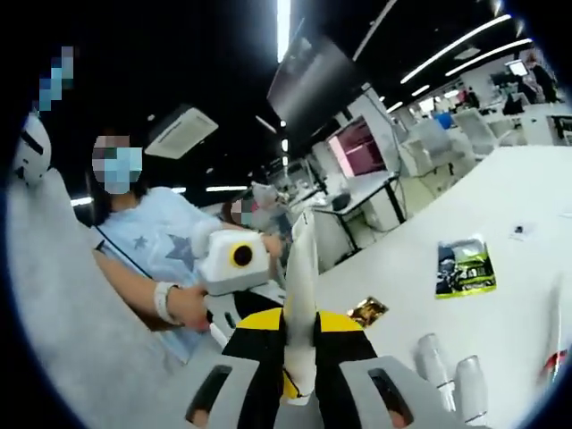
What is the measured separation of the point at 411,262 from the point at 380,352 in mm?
220

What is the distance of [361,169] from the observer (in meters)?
0.736

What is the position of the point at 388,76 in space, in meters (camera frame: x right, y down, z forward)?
(2.371, -3.856, 3.399)

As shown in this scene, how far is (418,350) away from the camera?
17.4 centimetres

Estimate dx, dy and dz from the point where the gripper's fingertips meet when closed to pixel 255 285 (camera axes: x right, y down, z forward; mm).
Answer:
(-58, 13, 71)

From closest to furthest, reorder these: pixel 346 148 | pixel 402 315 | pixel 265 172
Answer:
1. pixel 402 315
2. pixel 346 148
3. pixel 265 172

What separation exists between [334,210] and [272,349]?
559mm

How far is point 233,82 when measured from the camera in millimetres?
1941

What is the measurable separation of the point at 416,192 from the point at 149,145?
13.080 feet

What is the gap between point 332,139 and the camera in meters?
0.827

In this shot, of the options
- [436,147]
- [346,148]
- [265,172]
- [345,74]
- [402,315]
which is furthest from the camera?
[265,172]

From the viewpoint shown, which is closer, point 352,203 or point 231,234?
point 231,234

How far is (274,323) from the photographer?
0.086m

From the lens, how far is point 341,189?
2.576ft

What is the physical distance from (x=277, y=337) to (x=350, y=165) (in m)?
0.824

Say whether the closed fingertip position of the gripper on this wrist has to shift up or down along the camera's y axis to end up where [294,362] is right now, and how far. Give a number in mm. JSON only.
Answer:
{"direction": "down", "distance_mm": 34}

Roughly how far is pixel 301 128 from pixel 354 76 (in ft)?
1.458

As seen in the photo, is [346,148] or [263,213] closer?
[346,148]

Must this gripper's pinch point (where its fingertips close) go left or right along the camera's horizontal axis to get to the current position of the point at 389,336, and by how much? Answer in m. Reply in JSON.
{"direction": "right", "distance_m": 0.130}

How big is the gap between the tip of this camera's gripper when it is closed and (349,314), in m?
0.252

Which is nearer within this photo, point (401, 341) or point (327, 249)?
point (401, 341)

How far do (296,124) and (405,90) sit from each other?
5.119 metres

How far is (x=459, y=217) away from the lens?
14.11 inches

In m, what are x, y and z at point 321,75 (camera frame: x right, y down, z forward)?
(0.082, -0.514, 0.505)

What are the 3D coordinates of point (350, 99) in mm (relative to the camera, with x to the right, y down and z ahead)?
(172, -402, 501)

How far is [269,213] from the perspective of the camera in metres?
2.414

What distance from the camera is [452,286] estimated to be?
225 mm
